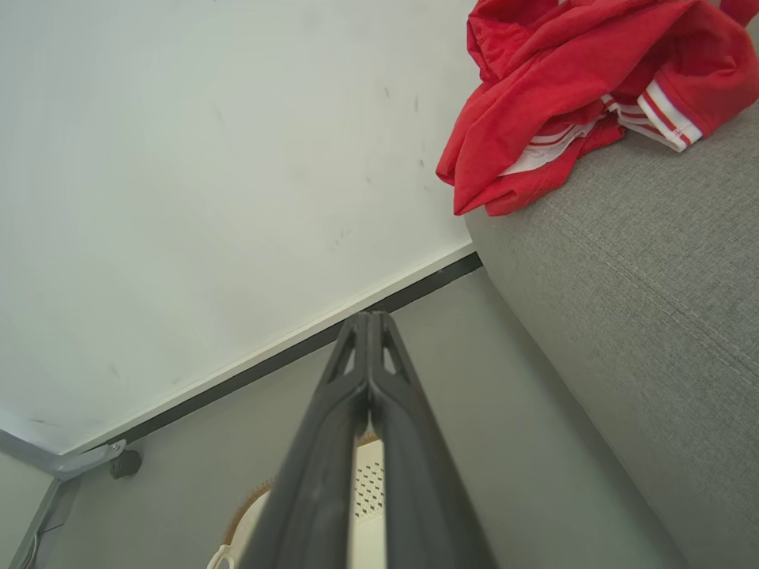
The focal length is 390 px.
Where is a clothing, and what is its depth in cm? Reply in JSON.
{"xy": [574, 88], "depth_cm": 25.8}
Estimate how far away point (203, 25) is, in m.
0.49
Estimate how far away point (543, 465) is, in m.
0.49
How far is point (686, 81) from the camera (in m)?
0.22
